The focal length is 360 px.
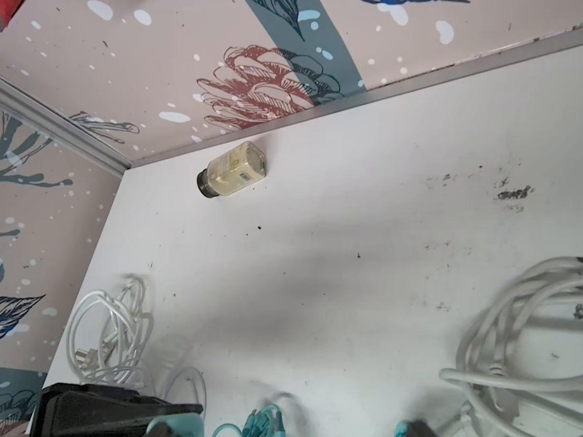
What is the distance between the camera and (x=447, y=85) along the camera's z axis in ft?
1.347

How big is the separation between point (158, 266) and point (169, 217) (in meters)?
0.089

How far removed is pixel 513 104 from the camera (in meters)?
0.357

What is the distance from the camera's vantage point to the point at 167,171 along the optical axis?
2.338ft

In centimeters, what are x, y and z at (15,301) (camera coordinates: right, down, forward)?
(-55.2, 15.7, 70.3)

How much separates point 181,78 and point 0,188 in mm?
437

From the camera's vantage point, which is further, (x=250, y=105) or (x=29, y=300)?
(x=29, y=300)

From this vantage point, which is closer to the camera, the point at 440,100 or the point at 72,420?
the point at 72,420

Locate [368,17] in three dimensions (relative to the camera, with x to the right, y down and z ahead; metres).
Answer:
(0.090, -0.220, 0.427)

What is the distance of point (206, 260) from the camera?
534mm

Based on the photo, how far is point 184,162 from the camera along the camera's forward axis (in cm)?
69.0

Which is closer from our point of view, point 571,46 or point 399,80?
point 571,46

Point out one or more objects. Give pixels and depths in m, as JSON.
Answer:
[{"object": "jar", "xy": [231, 175], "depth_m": 0.521}]

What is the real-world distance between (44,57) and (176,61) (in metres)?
0.251

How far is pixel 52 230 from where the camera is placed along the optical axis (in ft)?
2.511

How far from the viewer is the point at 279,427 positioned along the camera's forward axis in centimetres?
33.3

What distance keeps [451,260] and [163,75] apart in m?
0.511

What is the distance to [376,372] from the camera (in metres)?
0.327
